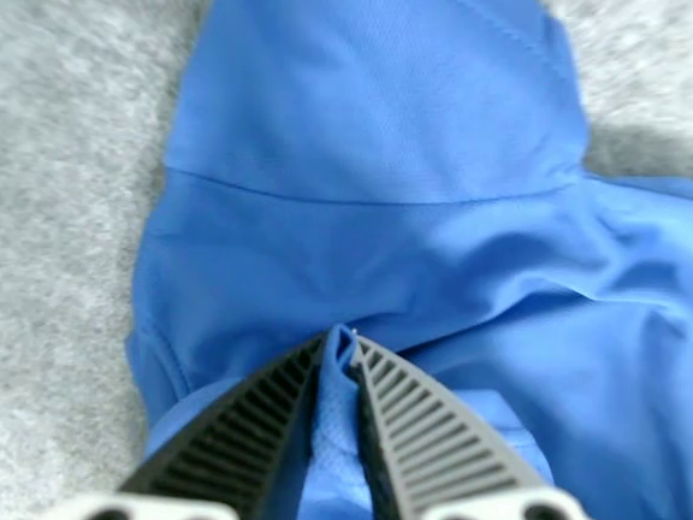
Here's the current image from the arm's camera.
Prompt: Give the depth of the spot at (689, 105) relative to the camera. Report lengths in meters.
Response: ~0.172 meters.

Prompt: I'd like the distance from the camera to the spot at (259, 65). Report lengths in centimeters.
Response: ~16.2 centimeters.

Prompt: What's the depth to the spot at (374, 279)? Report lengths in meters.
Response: ~0.179 meters.

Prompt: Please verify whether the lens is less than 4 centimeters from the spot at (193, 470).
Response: No.

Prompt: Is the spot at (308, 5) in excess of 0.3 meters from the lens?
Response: No.

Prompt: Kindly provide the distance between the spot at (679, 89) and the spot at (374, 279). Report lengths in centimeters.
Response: ~11.2 centimeters.

